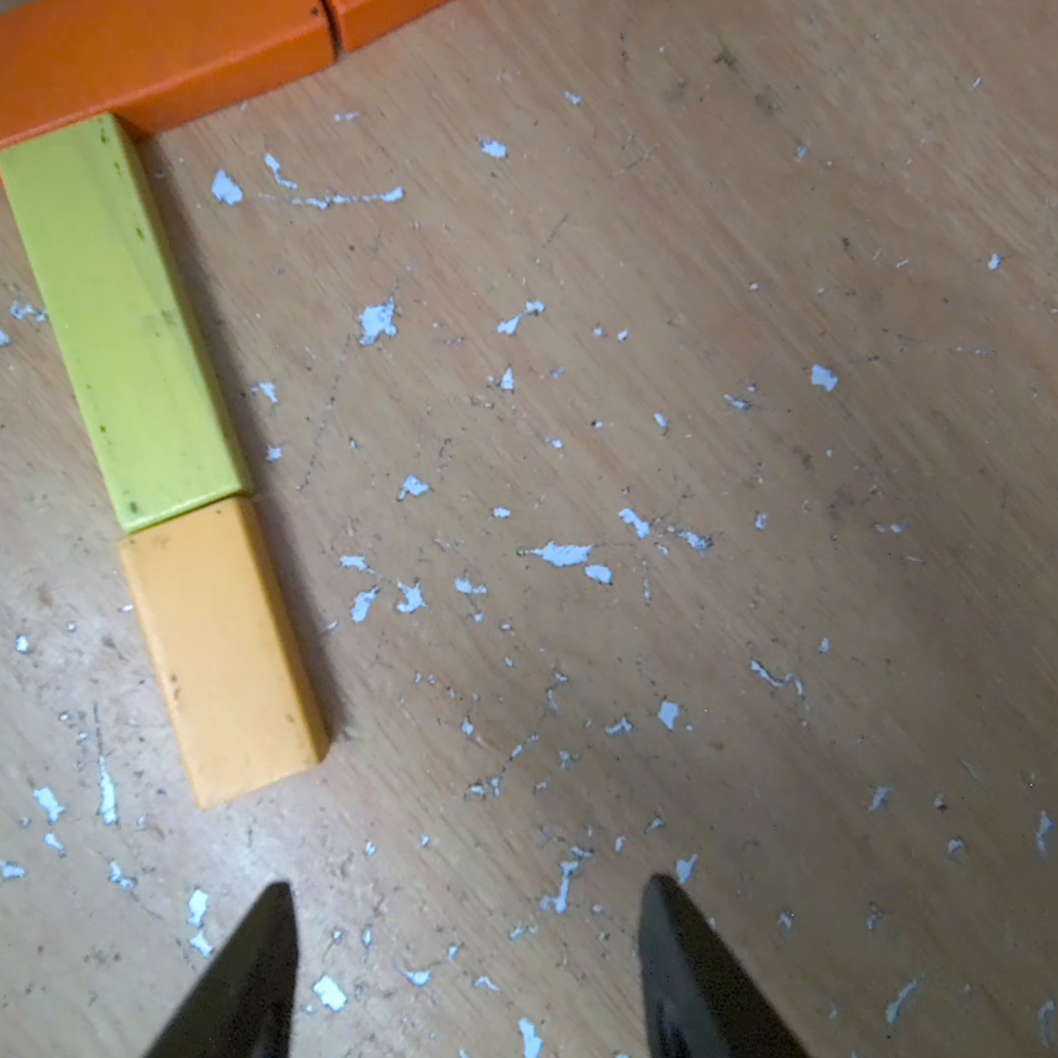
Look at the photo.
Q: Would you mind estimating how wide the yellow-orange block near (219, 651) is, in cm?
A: 3.1
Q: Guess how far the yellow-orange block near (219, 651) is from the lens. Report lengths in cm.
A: 15.4
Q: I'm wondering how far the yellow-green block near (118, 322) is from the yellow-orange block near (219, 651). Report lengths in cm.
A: 7.5
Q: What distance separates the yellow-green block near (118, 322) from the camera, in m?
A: 0.160
